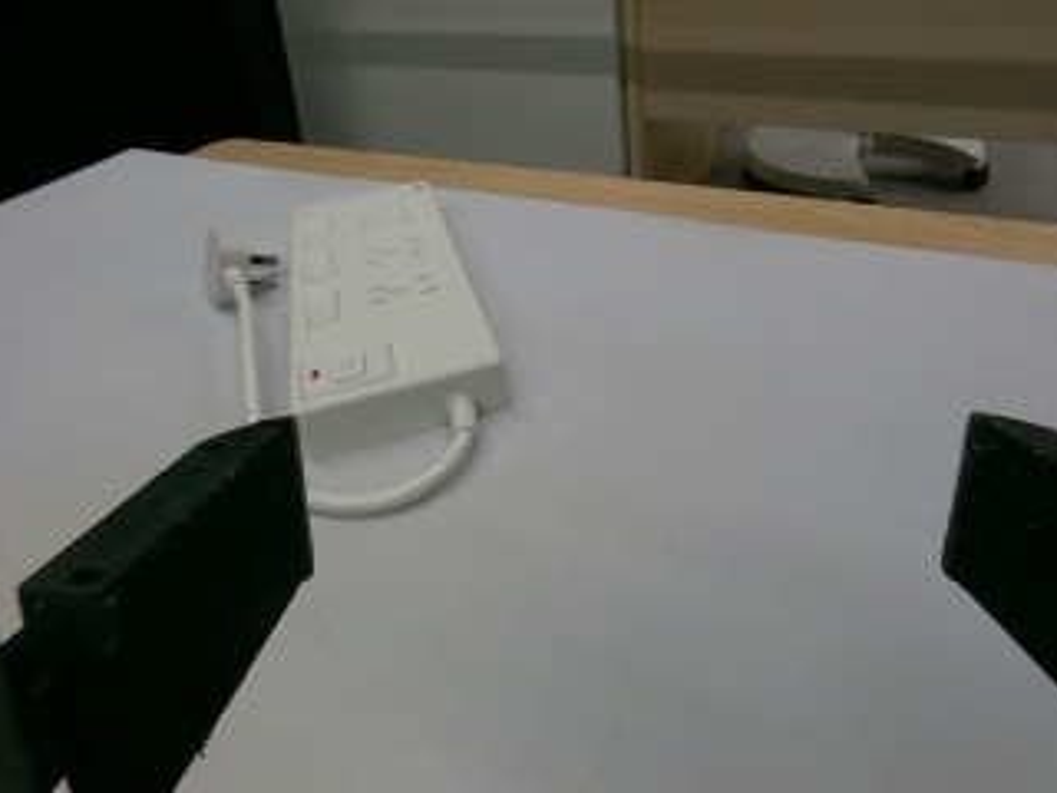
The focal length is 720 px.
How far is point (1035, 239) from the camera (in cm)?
41.2
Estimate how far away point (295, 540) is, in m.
0.089
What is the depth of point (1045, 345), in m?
0.304
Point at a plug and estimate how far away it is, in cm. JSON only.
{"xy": [226, 252], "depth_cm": 37.7}
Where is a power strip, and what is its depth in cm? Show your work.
Position in the image: (398, 351)
Edges: (290, 337), (473, 291)
Apparent size = sqrt((473 - 290)^2 + (337 - 291)^2) = 189 px
True size ≈ 8.4 cm
Depth = focal length * true size / apparent size = 720 * 8.4 / 189 = 32.0 cm
